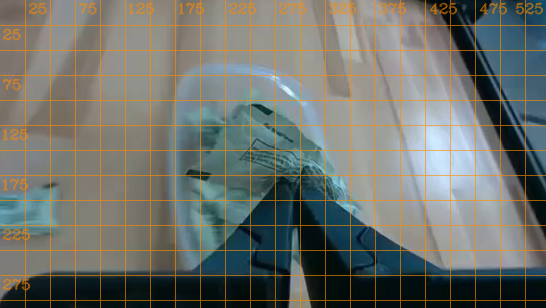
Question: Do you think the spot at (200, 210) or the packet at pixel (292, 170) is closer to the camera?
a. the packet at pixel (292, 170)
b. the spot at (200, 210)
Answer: a.

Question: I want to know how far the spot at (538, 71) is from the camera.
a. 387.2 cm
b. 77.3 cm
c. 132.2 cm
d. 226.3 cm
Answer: d.

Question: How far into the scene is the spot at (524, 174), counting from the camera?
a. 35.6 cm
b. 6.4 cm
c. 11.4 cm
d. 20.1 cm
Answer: a.

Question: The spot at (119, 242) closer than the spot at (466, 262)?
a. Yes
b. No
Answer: a.

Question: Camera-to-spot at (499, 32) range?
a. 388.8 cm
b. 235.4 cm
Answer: b.

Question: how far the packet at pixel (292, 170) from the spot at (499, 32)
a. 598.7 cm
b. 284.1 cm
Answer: b.

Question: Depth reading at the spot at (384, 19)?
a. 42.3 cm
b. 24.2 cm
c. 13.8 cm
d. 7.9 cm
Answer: a.

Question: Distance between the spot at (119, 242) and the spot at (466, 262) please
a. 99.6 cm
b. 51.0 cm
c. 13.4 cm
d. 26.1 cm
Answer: d.

